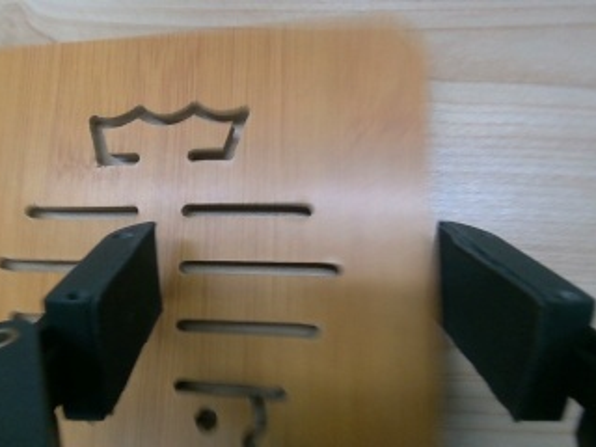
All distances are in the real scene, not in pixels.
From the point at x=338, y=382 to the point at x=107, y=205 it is 8.1 cm.
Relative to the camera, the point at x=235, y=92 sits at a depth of 11.7 cm.
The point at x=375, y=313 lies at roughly 10.7 cm from the camera.
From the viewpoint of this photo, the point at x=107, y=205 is 11.4 cm away.
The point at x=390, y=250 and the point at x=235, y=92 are 6.3 cm apart.
